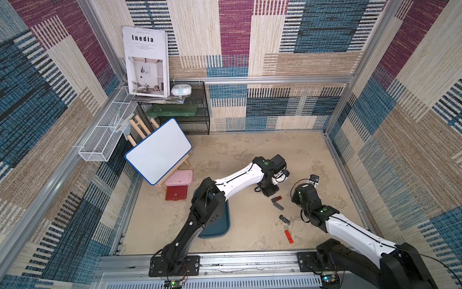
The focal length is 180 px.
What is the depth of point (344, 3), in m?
0.724
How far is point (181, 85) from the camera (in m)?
0.947
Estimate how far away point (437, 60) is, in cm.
58.3
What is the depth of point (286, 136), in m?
1.214
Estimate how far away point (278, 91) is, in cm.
104.9
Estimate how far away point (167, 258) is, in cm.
64.2
